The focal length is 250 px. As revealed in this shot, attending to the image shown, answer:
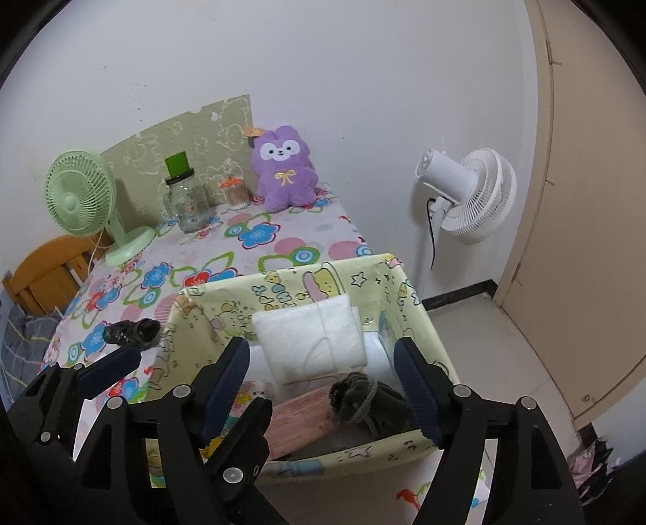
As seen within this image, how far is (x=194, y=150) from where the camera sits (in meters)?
0.529

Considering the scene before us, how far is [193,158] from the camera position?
0.542m

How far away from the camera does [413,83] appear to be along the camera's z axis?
50.7 centimetres

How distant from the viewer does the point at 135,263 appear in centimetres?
46.1

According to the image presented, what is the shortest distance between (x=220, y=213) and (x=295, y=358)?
1.638ft

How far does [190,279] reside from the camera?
0.382 metres

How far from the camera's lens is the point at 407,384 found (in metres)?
0.092

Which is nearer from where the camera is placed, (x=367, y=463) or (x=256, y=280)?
(x=367, y=463)

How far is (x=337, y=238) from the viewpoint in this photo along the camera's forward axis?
42.0 cm

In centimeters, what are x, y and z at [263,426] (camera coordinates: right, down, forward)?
(-2.6, 6.6, 9.4)

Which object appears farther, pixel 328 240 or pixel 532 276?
pixel 532 276

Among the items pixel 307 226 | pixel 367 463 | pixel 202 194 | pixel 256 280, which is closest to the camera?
pixel 367 463

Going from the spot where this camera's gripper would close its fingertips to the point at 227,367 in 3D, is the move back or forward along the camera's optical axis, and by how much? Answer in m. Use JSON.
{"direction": "back", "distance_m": 0.037}

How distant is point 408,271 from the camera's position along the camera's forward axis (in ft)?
3.088

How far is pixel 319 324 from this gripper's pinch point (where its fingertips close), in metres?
0.073

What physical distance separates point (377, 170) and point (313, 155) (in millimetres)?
192

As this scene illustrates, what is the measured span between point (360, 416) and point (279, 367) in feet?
0.281

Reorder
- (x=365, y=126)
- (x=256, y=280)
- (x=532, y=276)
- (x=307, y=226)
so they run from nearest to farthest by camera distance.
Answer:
(x=256, y=280) → (x=307, y=226) → (x=365, y=126) → (x=532, y=276)

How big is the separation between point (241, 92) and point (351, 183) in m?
0.400

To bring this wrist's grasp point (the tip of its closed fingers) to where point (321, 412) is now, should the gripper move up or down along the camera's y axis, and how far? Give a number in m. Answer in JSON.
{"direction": "down", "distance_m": 0.071}

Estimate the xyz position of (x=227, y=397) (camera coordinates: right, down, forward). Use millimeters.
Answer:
(-36, 47, 84)

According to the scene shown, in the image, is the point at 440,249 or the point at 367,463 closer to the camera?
the point at 367,463

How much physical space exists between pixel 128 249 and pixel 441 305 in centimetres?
132.3

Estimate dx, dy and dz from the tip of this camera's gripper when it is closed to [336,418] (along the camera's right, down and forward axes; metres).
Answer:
(0.011, 0.075, 0.044)

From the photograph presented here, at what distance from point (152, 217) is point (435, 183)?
0.796 metres

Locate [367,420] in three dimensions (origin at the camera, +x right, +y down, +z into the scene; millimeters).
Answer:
(32, 100, 151)

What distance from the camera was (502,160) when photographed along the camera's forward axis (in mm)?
449
